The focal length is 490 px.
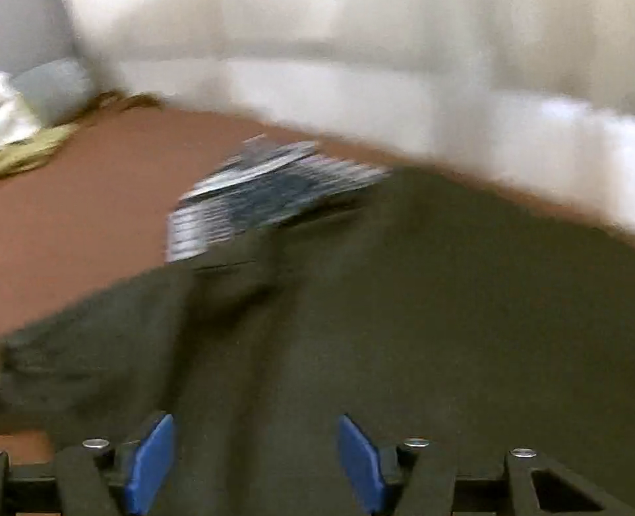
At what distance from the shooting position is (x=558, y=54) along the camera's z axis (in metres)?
0.441

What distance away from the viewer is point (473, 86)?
1.741 ft

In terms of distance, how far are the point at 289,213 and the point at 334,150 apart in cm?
17.4

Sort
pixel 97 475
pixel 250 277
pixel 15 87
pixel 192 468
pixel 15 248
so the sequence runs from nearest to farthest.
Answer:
pixel 97 475, pixel 192 468, pixel 250 277, pixel 15 248, pixel 15 87

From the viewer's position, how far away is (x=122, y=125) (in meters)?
0.912

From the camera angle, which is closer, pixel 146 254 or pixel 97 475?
pixel 97 475

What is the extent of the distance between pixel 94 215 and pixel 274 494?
48.7 centimetres

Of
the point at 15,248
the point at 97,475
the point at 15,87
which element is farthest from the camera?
the point at 15,87

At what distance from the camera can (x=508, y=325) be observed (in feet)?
1.236

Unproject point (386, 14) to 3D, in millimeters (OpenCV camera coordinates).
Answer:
(90, -297, 550)

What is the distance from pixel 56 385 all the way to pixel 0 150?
2.253ft

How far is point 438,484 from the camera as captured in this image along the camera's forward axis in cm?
7.7

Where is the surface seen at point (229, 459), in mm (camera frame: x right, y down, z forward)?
(-54, 126, 291)

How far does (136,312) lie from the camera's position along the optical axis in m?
0.381

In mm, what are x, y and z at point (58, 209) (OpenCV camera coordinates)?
(-371, -78, 649)

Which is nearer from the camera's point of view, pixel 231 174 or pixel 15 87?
pixel 231 174

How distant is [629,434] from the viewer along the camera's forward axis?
0.292 metres

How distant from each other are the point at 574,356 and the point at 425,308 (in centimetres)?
12.9

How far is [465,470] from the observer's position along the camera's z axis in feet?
0.278

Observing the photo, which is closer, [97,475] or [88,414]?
[97,475]

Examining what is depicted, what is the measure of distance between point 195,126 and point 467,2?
0.523 meters

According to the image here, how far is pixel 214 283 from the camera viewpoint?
401 mm

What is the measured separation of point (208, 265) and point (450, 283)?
20.5 cm
